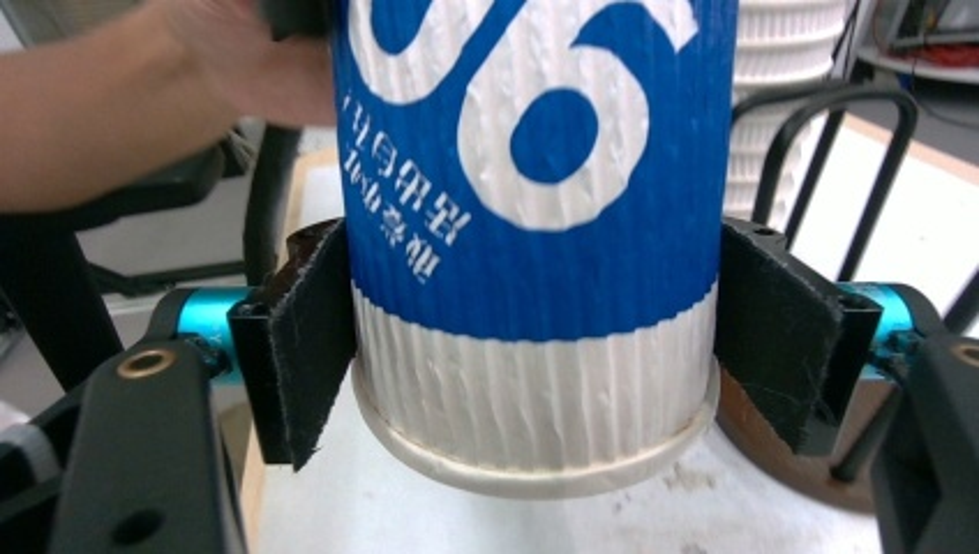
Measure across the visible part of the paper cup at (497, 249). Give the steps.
Physical size ≈ 6.2 cm
Edge pixels: (352, 249), (716, 249)
Size in pixels = 716 − 352 = 364 px
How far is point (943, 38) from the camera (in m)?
2.439
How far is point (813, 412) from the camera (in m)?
0.076
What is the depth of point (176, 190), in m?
0.340
